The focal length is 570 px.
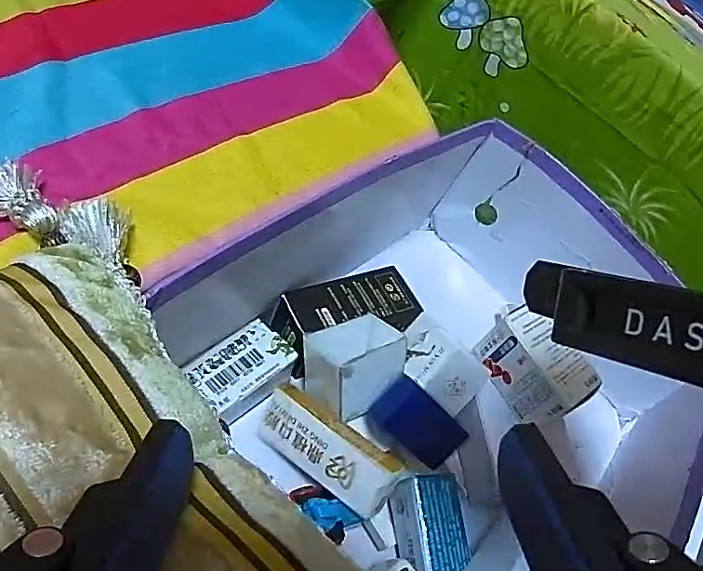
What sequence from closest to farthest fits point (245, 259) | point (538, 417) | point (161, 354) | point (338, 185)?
1. point (161, 354)
2. point (245, 259)
3. point (338, 185)
4. point (538, 417)

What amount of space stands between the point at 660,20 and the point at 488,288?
399 mm

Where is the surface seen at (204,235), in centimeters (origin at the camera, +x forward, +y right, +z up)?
(23.9, -6.3, 2.1)

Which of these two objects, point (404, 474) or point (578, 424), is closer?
point (404, 474)

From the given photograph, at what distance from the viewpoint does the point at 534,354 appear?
313 mm

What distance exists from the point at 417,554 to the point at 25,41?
0.360 metres

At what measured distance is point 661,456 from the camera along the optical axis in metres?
0.316

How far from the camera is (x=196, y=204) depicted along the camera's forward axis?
24.9 cm

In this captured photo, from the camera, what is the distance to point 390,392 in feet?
0.987

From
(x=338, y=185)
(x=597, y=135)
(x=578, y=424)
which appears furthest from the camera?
(x=597, y=135)

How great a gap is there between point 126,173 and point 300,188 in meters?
0.086

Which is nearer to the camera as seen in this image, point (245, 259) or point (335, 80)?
point (245, 259)

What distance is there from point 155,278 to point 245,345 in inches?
3.85

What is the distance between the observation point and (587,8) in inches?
17.40

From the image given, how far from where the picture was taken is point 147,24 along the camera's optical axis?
0.325 metres

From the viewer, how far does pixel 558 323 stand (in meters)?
0.131

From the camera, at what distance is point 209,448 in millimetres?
141

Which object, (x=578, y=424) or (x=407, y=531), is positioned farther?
(x=578, y=424)

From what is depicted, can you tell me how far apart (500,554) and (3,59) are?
1.255 feet

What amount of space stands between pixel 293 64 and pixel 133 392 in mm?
276

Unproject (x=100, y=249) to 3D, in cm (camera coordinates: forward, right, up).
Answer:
(19.8, -9.2, 1.3)

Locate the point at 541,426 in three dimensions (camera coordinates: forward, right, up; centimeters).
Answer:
(31.7, 11.1, -8.3)

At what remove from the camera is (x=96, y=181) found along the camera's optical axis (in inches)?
9.22
